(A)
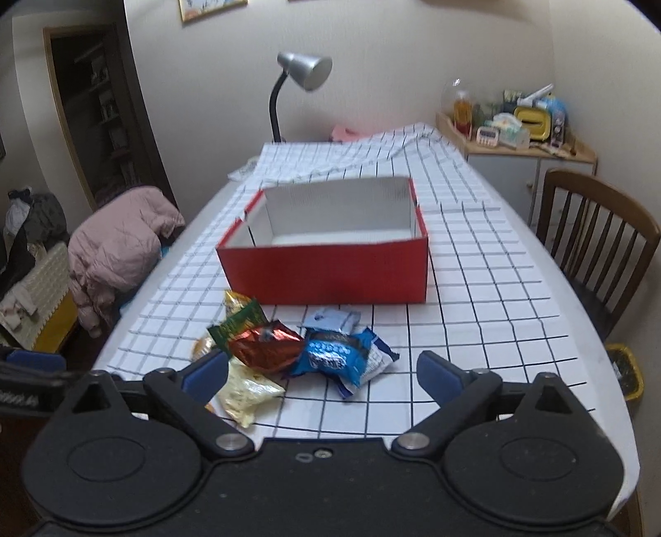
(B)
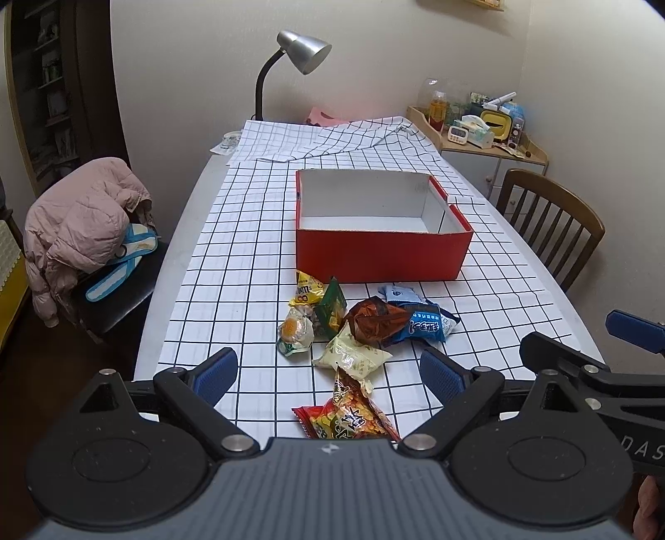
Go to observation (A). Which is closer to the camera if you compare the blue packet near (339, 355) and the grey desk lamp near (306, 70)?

the blue packet

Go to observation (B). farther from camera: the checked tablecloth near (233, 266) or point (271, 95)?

point (271, 95)

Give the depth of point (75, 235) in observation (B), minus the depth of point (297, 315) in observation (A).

31.4 cm

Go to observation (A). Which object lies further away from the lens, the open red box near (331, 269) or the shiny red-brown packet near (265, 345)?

the open red box

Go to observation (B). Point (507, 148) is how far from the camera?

108.7 cm

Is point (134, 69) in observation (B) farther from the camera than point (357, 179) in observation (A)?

yes

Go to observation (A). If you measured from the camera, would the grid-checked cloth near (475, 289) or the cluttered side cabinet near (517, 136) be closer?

the grid-checked cloth

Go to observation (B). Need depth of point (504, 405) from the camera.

8.5 cm

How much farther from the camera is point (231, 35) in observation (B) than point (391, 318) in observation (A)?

48.3 cm

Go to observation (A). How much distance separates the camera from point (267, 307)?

45.3 cm

